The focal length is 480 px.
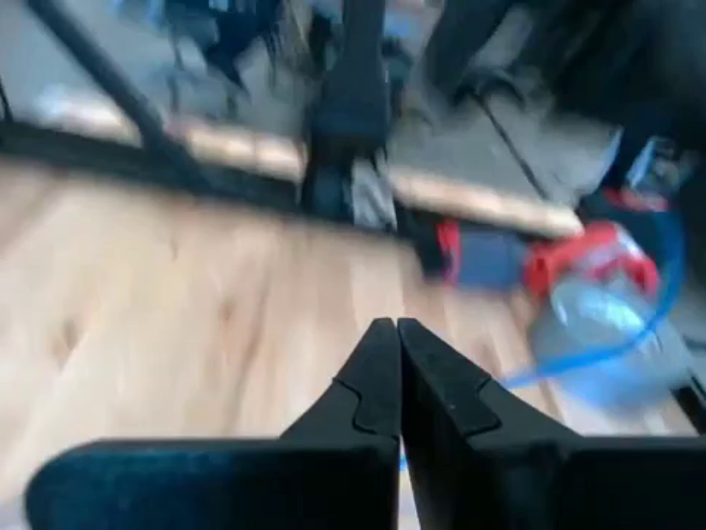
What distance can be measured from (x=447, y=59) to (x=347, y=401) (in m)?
0.13

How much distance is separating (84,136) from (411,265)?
395 mm

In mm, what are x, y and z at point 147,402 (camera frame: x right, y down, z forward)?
(-138, 92, 315)

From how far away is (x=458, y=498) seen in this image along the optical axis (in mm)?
63

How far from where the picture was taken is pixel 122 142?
53.7cm

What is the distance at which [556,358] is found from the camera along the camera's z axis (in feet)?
1.42

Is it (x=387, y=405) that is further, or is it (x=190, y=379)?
(x=190, y=379)

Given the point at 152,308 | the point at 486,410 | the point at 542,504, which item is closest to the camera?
the point at 542,504

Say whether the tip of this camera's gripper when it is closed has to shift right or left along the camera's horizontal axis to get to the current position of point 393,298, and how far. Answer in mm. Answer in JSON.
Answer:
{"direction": "right", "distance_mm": 30}

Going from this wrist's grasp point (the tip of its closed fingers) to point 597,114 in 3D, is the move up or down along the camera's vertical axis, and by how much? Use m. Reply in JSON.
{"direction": "up", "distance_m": 0.076}

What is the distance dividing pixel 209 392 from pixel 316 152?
26.2cm

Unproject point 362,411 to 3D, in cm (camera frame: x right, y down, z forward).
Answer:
(0.1, 2.0, 6.4)

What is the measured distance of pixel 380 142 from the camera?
464 mm

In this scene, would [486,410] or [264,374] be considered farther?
[264,374]

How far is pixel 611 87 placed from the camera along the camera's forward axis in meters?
0.18

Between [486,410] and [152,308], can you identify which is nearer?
[486,410]

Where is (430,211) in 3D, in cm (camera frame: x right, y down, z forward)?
(9.8, -6.8, 60.4)

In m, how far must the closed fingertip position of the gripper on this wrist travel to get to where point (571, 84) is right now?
0.13

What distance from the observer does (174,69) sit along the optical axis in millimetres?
2616

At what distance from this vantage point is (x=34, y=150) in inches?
19.25

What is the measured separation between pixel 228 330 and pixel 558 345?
29.2 centimetres

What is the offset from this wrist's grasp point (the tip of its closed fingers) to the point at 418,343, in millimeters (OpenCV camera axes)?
(3, -3, -21)

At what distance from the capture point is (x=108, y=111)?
1.939ft

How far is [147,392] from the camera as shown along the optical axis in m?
0.32

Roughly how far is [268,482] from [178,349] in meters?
0.35

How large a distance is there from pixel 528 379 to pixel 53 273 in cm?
41.7

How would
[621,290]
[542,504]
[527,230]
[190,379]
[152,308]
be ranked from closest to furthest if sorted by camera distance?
[542,504] < [190,379] < [152,308] < [621,290] < [527,230]
